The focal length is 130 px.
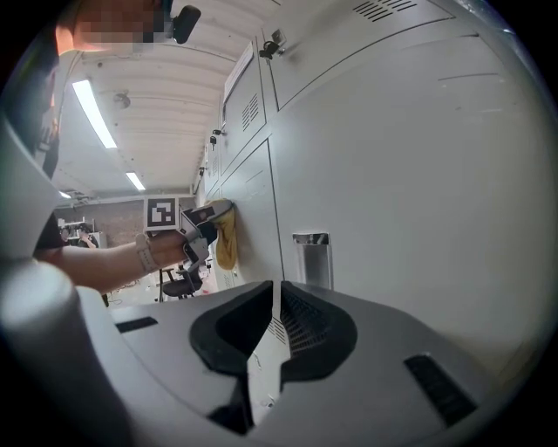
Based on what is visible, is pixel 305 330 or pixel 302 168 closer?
pixel 305 330

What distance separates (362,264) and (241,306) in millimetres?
95

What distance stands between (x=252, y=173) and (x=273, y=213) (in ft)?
0.314

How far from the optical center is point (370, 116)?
0.255 feet

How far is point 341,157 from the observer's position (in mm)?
103

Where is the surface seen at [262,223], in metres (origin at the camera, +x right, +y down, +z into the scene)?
(-0.024, 0.007, 0.220)

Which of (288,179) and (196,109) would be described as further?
(196,109)

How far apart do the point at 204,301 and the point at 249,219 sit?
19.9 centimetres

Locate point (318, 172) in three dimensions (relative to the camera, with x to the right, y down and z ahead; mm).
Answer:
(41, -46, 123)

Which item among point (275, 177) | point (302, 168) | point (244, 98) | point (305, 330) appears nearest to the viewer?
point (305, 330)

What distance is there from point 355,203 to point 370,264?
5.0cm

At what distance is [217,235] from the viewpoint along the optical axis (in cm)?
33.0

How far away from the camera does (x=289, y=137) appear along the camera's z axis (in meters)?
0.151

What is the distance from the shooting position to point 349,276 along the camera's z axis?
102mm

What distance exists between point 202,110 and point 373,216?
2.312 meters

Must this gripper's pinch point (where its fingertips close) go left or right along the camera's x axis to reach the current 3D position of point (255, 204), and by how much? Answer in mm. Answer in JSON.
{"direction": "left", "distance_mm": 33}

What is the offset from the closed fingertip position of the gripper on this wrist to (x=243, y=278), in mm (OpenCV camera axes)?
(-79, 99, 211)

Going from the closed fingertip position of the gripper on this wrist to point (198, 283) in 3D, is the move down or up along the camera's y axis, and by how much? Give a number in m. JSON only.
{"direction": "down", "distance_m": 0.933}

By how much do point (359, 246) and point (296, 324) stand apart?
0.252ft

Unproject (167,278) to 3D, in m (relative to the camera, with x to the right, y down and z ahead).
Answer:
(-1.909, 1.046, 1.797)

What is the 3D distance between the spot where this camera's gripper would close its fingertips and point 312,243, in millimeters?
55

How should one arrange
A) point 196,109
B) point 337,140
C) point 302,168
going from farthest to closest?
point 196,109, point 302,168, point 337,140

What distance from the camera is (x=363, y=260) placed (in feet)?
0.305

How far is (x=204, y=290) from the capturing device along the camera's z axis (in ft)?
6.277

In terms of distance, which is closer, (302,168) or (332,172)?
(332,172)

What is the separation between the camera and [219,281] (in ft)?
1.901

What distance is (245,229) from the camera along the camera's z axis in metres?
0.277
